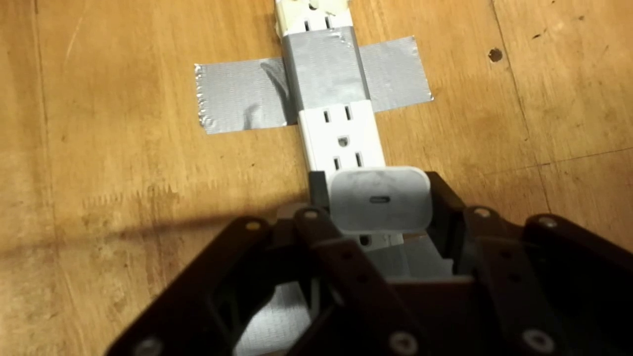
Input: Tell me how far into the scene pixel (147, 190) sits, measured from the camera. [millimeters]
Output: 222 millimeters
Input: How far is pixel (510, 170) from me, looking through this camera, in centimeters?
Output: 23.6 centimeters
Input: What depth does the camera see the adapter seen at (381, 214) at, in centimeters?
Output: 15.9 centimeters
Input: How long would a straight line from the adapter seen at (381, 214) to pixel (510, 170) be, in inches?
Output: 5.0 inches
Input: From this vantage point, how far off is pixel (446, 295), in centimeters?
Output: 9.4 centimeters
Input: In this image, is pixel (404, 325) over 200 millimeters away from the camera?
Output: no
